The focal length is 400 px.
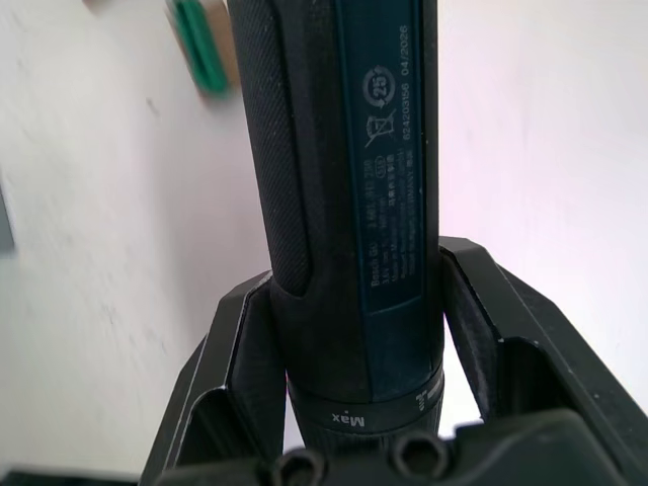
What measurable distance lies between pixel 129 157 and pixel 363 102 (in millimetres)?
184

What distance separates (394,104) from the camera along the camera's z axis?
62 mm

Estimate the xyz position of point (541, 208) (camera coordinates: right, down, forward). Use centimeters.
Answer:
(9.0, -1.4, 16.4)

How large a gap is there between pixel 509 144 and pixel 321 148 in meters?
0.131

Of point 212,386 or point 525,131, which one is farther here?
point 525,131

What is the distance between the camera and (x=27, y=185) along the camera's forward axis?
0.729ft

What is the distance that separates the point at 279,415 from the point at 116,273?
17.3 centimetres

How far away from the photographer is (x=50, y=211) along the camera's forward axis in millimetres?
221

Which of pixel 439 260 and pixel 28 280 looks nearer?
pixel 439 260

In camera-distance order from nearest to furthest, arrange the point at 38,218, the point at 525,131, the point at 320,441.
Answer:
the point at 320,441
the point at 525,131
the point at 38,218

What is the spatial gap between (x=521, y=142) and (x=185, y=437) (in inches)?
6.43

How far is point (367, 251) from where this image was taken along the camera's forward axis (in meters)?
0.068

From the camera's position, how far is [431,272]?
76 millimetres

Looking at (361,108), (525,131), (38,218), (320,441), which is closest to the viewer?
(361,108)

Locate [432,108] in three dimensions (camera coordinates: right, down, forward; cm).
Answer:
(1.8, -2.2, 6.5)

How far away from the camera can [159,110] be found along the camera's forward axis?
0.200 m

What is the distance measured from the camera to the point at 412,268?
0.236ft

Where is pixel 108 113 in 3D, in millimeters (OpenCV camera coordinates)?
(-116, -68, 207)

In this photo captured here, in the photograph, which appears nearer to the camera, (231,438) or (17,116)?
(231,438)

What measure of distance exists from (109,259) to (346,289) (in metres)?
0.189

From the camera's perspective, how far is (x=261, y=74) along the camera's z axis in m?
0.062

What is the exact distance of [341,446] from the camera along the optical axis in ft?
0.271
